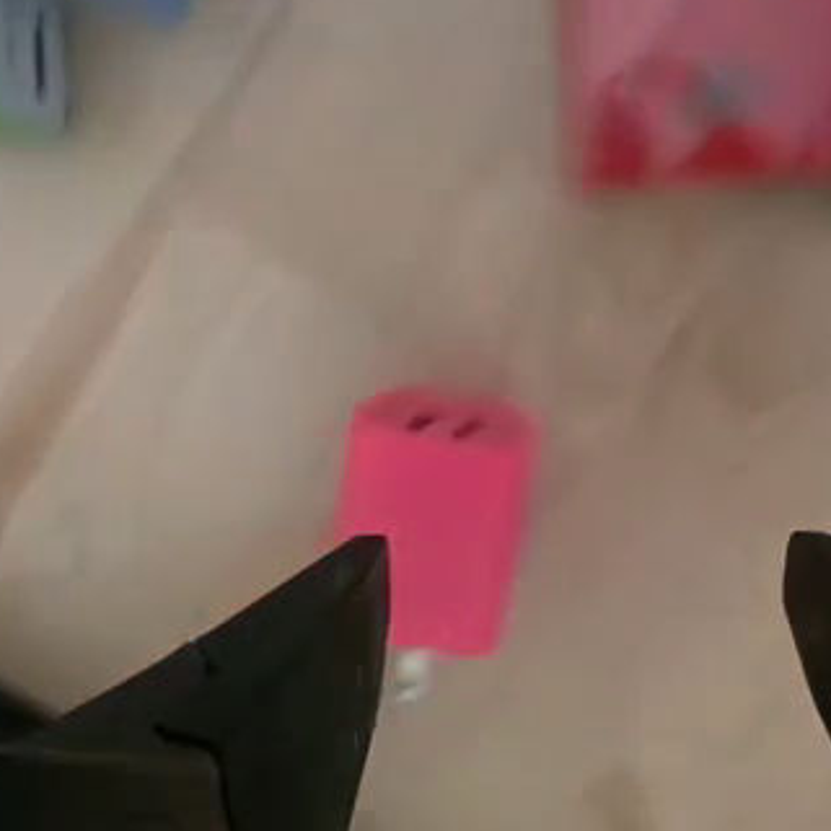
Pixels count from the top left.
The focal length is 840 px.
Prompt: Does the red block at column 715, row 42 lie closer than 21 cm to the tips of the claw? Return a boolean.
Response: true

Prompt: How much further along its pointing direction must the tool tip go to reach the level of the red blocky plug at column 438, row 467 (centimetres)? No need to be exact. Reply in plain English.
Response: That'd be 4 cm.

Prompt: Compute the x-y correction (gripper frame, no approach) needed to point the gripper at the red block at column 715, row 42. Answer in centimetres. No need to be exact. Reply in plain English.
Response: Go 2 cm to the right and 7 cm up.

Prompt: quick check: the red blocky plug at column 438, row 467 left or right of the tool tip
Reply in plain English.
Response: My answer: left.

